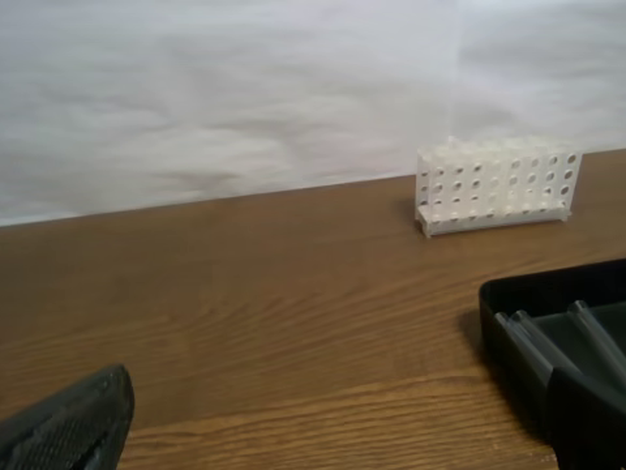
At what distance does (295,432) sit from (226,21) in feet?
1.551

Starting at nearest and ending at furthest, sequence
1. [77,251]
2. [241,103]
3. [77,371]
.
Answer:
[77,371] < [77,251] < [241,103]

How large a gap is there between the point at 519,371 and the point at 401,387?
8.3 cm

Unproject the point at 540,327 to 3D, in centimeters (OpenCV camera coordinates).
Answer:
(19.0, 7.7, 34.0)

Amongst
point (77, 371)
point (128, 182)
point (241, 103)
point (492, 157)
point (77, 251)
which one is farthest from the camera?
point (128, 182)

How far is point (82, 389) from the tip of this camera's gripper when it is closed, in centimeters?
5.2

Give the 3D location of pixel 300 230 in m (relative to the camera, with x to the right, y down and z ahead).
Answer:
(-0.014, -0.006, 0.529)

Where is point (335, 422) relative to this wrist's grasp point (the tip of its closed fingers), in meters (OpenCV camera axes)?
(0.010, 0.091, 0.190)

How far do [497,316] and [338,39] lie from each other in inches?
16.17

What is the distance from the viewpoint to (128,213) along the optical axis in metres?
0.615

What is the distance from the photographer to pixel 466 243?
1.533 feet

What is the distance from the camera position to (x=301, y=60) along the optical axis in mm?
556

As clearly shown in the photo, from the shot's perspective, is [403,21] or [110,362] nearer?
[110,362]

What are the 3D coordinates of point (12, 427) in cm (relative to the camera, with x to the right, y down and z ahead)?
(-4.8, 3.1, 7.0)

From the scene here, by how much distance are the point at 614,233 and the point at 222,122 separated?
507 mm

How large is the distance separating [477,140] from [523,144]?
0.172 m

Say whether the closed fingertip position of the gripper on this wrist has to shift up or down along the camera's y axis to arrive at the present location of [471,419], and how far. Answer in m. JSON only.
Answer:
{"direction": "down", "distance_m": 0.088}

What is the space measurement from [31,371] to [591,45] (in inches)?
30.54

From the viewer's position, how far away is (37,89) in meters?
0.541

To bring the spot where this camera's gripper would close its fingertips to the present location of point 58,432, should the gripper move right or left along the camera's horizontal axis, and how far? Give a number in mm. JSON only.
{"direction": "left", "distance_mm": 50}

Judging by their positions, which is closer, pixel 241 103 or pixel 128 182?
pixel 241 103

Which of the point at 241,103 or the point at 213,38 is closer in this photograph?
the point at 213,38

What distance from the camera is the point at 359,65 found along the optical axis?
566 mm

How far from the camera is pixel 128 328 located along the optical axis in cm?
39.4

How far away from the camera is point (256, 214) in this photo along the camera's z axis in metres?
0.576

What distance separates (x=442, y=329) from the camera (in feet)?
1.159

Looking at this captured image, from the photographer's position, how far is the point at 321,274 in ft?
1.448
